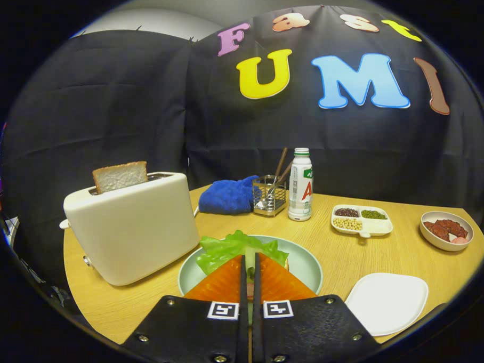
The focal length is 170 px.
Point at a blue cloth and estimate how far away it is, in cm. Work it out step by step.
Pixel: (228, 195)
Edges: (198, 201), (252, 194)
Apparent size = sqrt((252 - 198)^2 + (201 - 194)^2) = 54 px
True size: about 16.5 cm
Depth = focal length * true size / apparent size = 170 * 16.5 / 54 = 51.9 cm
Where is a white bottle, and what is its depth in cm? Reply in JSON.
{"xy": [301, 185], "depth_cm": 42.2}
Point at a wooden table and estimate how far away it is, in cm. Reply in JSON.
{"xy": [347, 255], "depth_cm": 27.9}
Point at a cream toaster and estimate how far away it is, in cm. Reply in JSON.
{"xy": [135, 231], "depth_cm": 20.8}
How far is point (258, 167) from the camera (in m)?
0.799
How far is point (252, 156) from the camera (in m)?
0.807
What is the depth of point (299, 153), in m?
0.409
